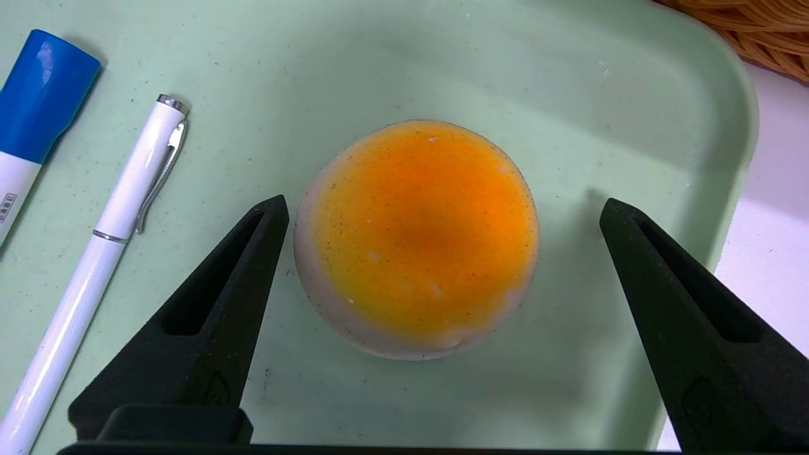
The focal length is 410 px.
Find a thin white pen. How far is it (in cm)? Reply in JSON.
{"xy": [158, 144], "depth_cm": 13.3}
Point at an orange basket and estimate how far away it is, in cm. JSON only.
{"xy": [762, 26], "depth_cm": 12.3}
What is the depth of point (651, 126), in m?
0.14
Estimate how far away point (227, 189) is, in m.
0.14
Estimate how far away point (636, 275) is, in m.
0.11
